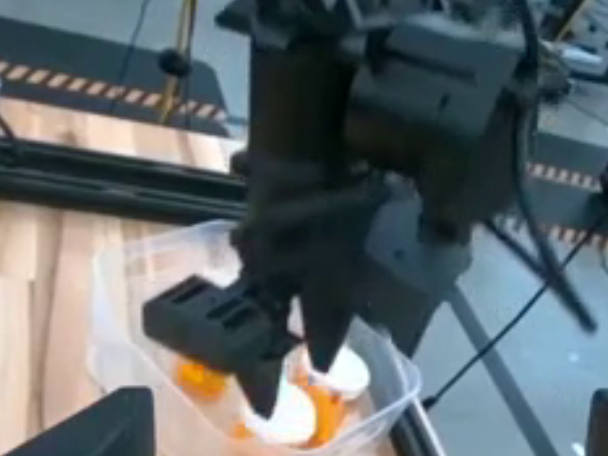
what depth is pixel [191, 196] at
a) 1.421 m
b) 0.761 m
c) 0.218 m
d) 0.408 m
b
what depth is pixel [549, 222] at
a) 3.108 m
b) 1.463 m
a
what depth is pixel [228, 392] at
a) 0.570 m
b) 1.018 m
a
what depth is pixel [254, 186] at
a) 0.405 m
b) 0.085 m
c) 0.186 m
a
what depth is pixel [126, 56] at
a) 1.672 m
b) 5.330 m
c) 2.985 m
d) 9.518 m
c
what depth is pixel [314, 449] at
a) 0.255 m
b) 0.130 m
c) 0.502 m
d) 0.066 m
c
